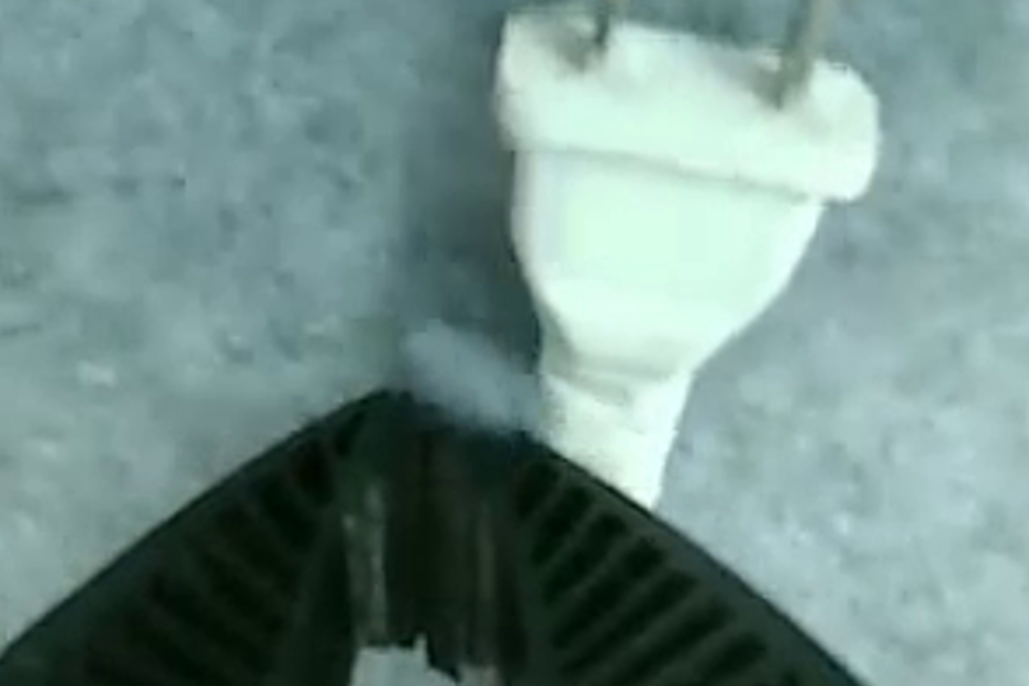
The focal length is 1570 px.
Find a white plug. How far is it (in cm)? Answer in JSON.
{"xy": [687, 159], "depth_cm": 9.8}
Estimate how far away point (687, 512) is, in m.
0.12
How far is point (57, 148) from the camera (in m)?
0.11
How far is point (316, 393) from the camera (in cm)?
11.7
